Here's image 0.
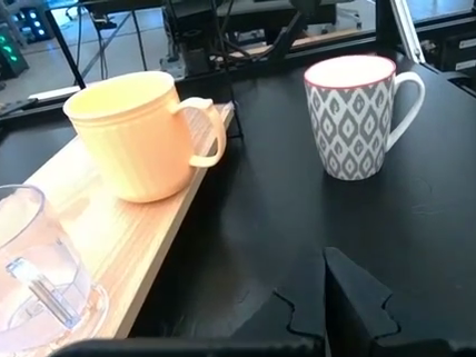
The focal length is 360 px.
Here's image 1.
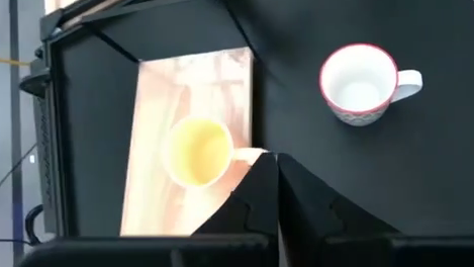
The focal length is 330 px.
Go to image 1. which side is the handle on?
right
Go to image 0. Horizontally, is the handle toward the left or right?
right
